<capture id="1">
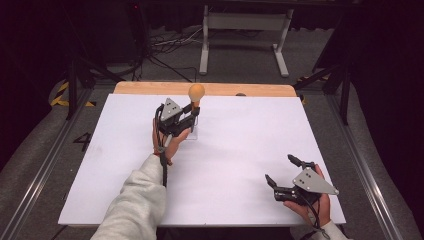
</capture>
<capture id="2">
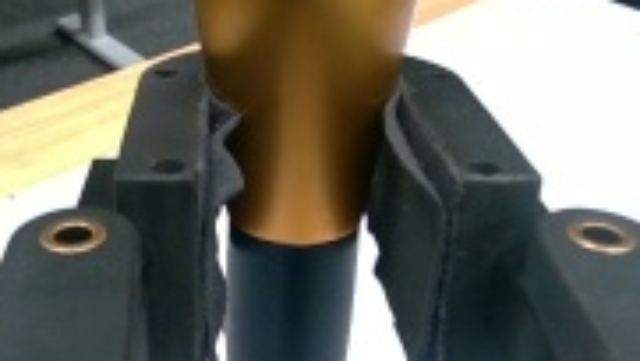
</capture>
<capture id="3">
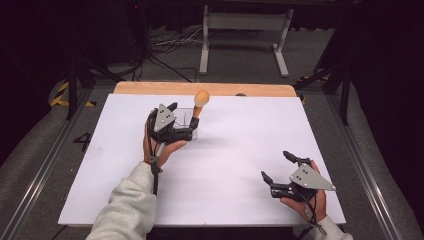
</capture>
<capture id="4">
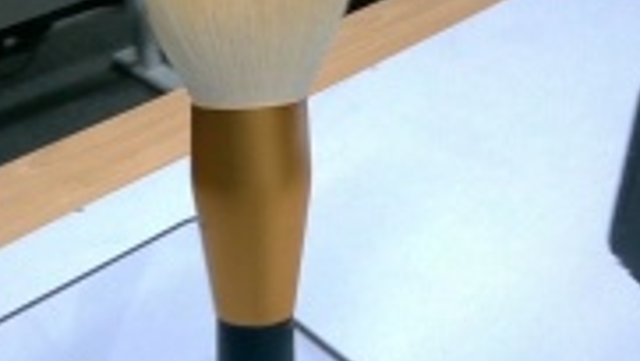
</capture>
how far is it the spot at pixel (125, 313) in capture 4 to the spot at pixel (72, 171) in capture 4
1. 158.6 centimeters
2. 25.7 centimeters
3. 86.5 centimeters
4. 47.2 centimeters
2.
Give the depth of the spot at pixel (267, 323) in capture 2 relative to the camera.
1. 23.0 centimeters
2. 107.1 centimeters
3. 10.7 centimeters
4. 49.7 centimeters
3.
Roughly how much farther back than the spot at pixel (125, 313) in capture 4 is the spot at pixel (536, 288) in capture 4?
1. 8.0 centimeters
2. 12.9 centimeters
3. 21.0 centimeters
2.
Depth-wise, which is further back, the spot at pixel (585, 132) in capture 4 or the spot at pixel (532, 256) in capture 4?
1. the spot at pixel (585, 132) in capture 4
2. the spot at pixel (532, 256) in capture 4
1.
